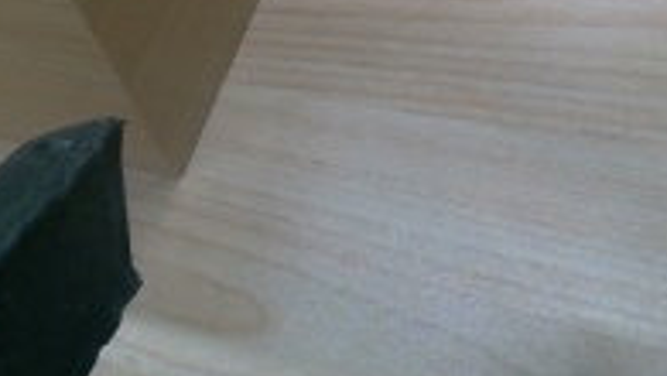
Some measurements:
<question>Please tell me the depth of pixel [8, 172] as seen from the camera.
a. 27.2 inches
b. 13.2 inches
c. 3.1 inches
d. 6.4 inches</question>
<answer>c</answer>
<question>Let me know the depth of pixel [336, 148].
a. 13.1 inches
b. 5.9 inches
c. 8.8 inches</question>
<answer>b</answer>
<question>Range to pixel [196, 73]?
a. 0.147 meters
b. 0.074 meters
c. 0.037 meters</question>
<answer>a</answer>
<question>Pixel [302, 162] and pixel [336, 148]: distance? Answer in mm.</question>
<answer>7 millimeters.</answer>
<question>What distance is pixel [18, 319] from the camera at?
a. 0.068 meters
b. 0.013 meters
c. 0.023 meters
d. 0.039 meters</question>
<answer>a</answer>
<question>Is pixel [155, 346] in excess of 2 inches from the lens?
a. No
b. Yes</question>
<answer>b</answer>
